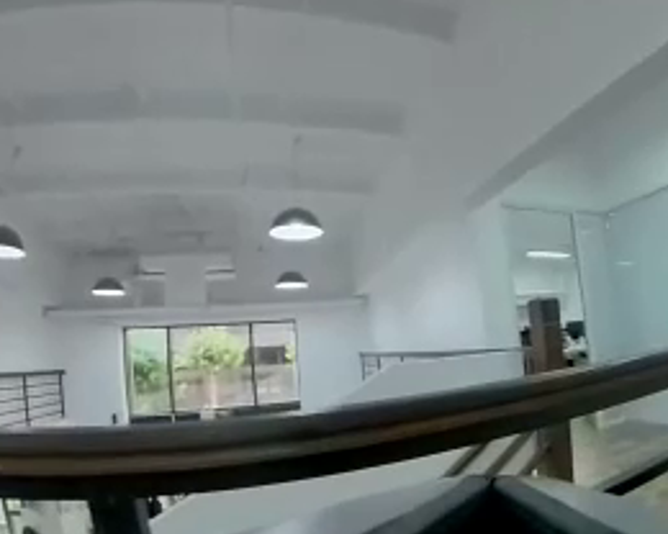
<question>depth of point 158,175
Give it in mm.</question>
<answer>About 4896 millimeters.</answer>
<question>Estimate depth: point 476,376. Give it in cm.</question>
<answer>About 204.5 centimeters.</answer>
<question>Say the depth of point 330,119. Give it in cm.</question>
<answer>About 398.6 centimeters.</answer>
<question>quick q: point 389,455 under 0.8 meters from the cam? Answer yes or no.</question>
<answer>Yes.</answer>
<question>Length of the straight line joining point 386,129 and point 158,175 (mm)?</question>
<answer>About 2823 millimeters.</answer>
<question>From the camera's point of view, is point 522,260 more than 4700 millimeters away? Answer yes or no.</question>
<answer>No.</answer>
